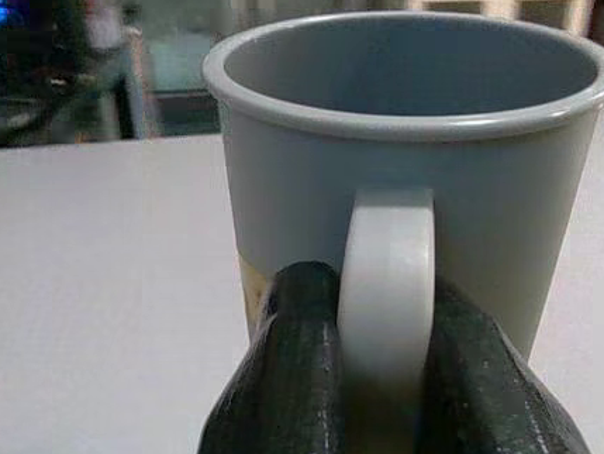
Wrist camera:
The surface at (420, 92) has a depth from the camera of 0.153 metres.
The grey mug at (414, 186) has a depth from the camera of 0.087 metres.
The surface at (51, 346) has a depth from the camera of 0.312 metres.
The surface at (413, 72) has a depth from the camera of 0.153 metres.
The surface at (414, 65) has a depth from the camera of 0.153 metres.
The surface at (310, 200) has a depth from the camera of 0.096 metres.
